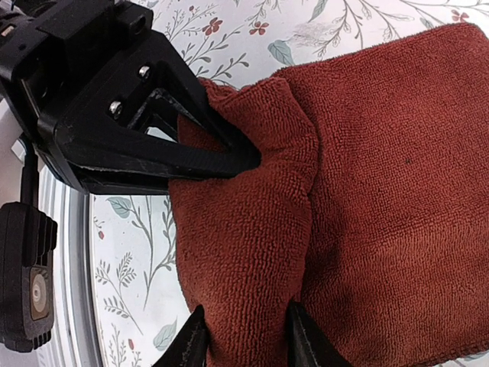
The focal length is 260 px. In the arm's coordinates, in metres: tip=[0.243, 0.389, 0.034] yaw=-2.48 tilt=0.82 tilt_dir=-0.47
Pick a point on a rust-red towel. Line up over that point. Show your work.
Rust-red towel: at (359, 221)
Going straight down, the gripper lands at: (249, 314)
Error right in the picture: about 0.043 m
Error up in the picture: about 0.036 m
Picture right, in the arm's axes = (cos(yaw), sin(yaw)) = (cos(-2.48), sin(-2.48)) = (-0.789, -0.614)
Picture up, in the arm's axes = (-sin(yaw), cos(yaw)) = (0.614, -0.789)
Move = error right * picture right + error up * picture up = 0.043 * (-0.789, -0.614) + 0.036 * (0.614, -0.789) = (-0.012, -0.055) m
Goal = tip + move = (0.243, 0.389) + (-0.012, -0.055) = (0.231, 0.334) m
Distance to move = sqrt((-0.012)^2 + (-0.055)^2) = 0.056 m
Lined up to begin with (within 0.02 m)? 0.056 >= 0.02, so no
